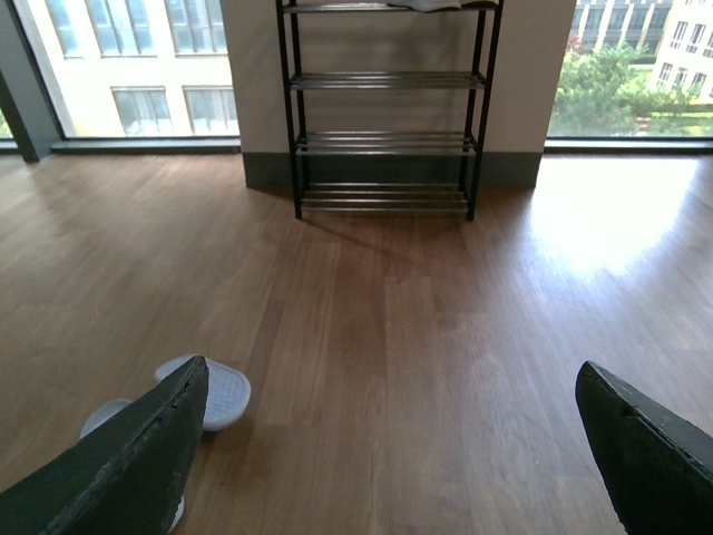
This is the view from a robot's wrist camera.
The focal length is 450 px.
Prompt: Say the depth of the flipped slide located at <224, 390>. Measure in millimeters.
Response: 660 mm

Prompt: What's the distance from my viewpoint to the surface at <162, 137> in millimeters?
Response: 1679 mm

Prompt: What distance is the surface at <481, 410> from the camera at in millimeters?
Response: 689 mm

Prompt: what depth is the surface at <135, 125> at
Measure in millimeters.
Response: 1669 mm

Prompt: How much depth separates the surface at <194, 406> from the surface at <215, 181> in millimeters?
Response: 1387 mm

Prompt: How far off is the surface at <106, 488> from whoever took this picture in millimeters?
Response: 64 mm

